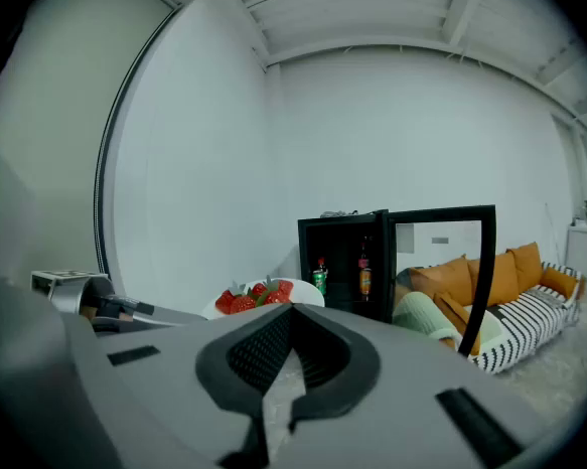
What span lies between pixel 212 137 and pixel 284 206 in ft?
2.088

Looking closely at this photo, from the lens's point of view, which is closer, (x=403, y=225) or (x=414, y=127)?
(x=403, y=225)

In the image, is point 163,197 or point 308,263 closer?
point 163,197

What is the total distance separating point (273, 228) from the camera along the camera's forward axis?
1020mm

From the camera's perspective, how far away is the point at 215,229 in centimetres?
59.8

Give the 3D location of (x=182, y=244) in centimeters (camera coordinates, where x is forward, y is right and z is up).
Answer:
(45.7, -38.1, -3.4)

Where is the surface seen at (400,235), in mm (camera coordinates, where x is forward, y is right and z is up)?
(488, 388, -3)

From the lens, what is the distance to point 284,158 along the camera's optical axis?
104.5cm

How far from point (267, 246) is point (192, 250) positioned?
49.9 cm

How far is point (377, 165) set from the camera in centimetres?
86.6

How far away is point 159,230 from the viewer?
0.382 meters

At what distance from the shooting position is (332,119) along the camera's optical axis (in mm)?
911

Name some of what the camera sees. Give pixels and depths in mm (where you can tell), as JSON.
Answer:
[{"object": "fridge", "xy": [345, 263], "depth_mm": 805}, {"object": "plate", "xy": [307, 292]}]

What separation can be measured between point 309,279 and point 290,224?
1.626 ft

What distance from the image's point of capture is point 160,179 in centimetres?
37.9

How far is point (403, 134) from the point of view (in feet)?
2.523

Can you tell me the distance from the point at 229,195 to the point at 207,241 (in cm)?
23.9

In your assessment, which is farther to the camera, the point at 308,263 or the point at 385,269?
the point at 308,263
